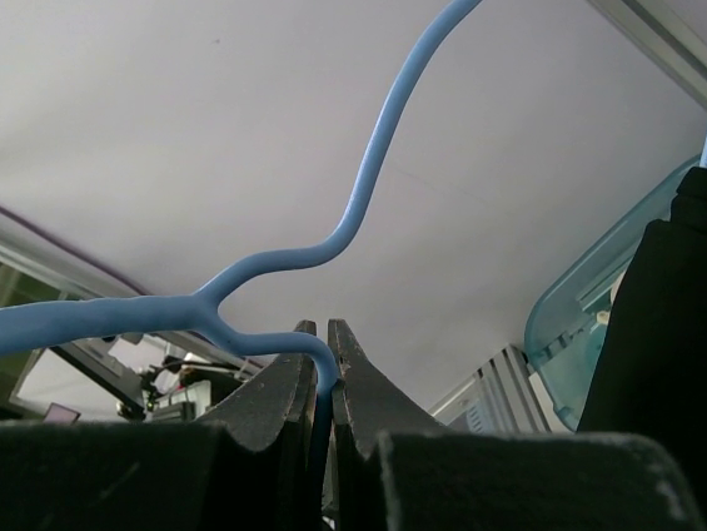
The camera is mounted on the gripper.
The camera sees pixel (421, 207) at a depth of 69cm.
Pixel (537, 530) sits 3cm from the camera.
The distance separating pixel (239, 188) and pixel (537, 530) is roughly 67cm.
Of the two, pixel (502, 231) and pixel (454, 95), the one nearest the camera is pixel (454, 95).
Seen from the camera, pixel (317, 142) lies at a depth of 63cm.
